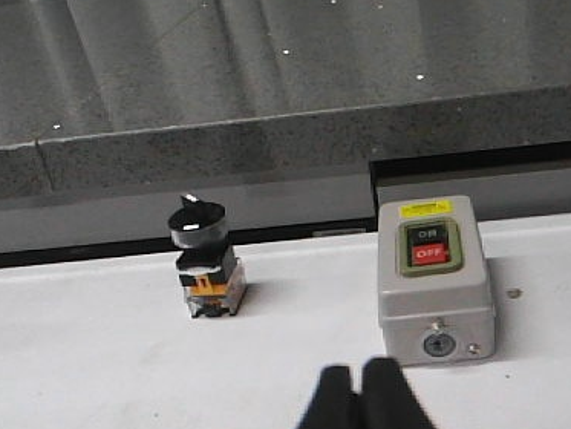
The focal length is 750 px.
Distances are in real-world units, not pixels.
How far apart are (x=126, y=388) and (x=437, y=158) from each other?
0.250m

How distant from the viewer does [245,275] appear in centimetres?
51.0

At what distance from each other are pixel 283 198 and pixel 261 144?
0.161ft

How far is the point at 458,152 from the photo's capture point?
20.17 inches

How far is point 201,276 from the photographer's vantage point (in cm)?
45.4

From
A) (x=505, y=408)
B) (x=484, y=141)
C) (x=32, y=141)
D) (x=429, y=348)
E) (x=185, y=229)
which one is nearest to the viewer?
(x=505, y=408)

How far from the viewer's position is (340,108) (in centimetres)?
49.1

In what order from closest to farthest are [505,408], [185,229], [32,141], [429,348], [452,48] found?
[505,408] < [429,348] < [185,229] < [32,141] < [452,48]

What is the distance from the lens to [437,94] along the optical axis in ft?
1.583

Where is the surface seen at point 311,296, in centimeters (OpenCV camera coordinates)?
(1.6, 5.1, 47.2)

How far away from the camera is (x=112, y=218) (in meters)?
0.562

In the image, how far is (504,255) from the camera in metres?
0.470

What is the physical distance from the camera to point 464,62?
0.535 meters

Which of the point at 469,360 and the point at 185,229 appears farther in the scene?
the point at 185,229

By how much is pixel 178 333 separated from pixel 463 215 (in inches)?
7.27

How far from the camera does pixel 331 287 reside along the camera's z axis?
476mm

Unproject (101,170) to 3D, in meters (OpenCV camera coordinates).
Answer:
(-0.125, -0.030, 0.531)

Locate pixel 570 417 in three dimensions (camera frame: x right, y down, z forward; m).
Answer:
(0.131, 0.093, 0.339)

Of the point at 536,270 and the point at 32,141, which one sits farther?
the point at 32,141

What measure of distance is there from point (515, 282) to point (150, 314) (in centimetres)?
22.8

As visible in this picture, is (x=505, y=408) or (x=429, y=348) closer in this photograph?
(x=505, y=408)

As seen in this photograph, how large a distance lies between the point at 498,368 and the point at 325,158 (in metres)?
0.190

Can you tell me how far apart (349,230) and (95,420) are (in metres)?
0.219
